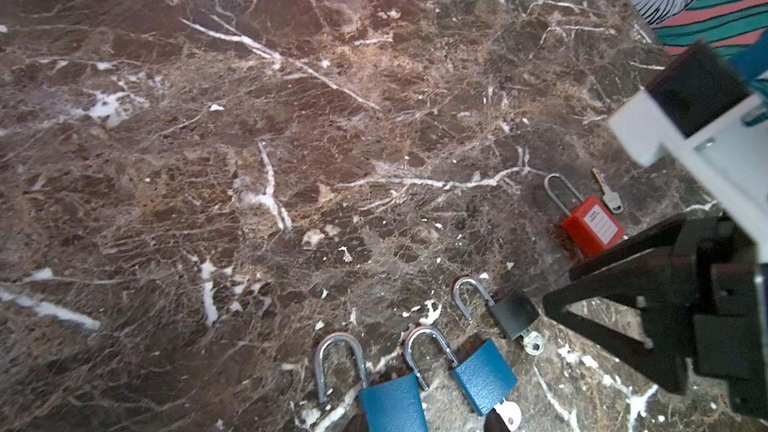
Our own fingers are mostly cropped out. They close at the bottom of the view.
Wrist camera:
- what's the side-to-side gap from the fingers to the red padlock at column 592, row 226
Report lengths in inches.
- right by 6.3 inches
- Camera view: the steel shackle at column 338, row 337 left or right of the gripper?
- left
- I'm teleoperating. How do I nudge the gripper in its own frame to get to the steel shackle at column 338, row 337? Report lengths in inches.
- left by 2.1 inches, down by 1.9 inches and forward by 3.7 inches
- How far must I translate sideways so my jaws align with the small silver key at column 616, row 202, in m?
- right by 0.214 metres
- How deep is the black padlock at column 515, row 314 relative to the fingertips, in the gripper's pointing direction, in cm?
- roughly 13.1 centimetres
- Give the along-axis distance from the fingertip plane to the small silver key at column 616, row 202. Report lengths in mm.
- roughly 257 millimetres
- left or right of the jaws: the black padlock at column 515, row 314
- right
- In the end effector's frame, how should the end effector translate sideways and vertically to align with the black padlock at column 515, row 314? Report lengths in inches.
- right by 2.9 inches and down by 2.3 inches
